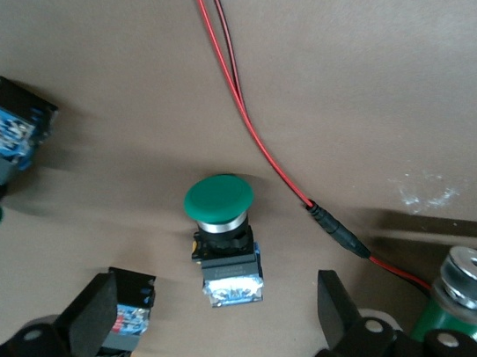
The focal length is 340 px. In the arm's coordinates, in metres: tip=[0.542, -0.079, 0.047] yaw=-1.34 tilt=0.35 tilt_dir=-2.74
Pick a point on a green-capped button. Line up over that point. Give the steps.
Green-capped button: at (221, 237)
Where the gripper would land: (218, 240)
Offset right in the picture ≈ 0.001 m
Offset up in the picture ≈ 0.002 m
Picture right, in the arm's axes = (cos(yaw), sin(yaw)) = (cos(-1.34), sin(-1.34)) = (0.229, -0.973)
Picture up, in the arm's axes = (-sin(yaw), cos(yaw)) = (0.973, 0.229)
Move = offset right × picture right + offset up × picture up = 0.001 × (0.229, -0.973) + 0.002 × (0.973, 0.229) = (0.002, -0.001) m
Target = tip + move = (0.542, -0.079) + (0.002, -0.001) = (0.544, -0.080) m
Distance to move = √(0.002² + (-0.001)²) = 0.002 m
Lined up before moving (within 0.02 m)? 0.002 < 0.02, so yes
